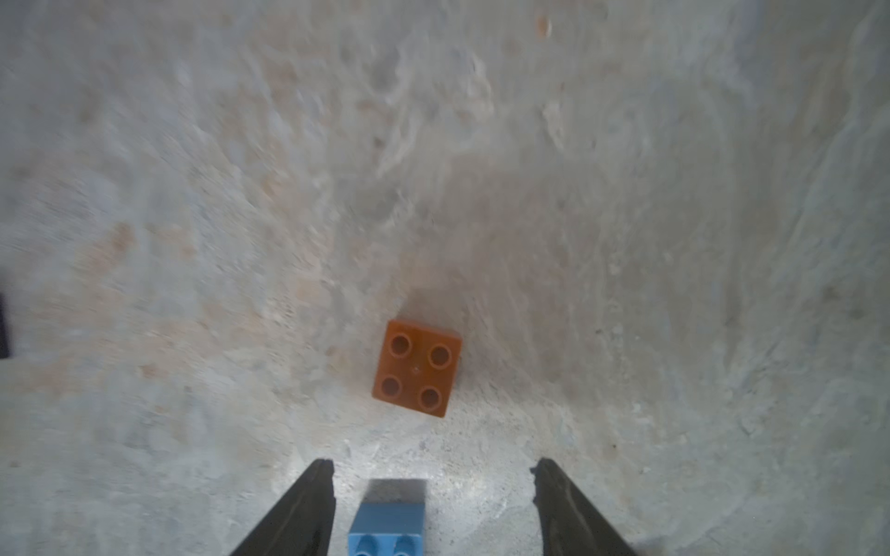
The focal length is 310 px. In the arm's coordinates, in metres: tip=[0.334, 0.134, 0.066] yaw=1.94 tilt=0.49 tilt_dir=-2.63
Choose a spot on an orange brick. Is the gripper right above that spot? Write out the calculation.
Orange brick: at (416, 367)
Going straight down, the gripper lands at: (441, 409)
Offset right in the image: about -0.010 m
Offset up in the image: about 0.022 m
Image right, in the arm's axes = (cos(yaw), sin(yaw)) = (cos(1.94), sin(1.94)) = (-0.361, 0.933)
Image up, in the arm's axes = (-sin(yaw), cos(yaw)) = (-0.933, -0.361)
Move = offset right * image right + offset up * image up = -0.010 * (-0.361, 0.933) + 0.022 * (-0.933, -0.361) = (-0.017, -0.017) m
Target = tip + move = (0.334, 0.134) + (-0.017, -0.017) = (0.317, 0.117) m
Distance to move = sqrt((-0.017)^2 + (-0.017)^2) = 0.024 m
Lined up (within 0.02 m)? 0.024 >= 0.02, so no
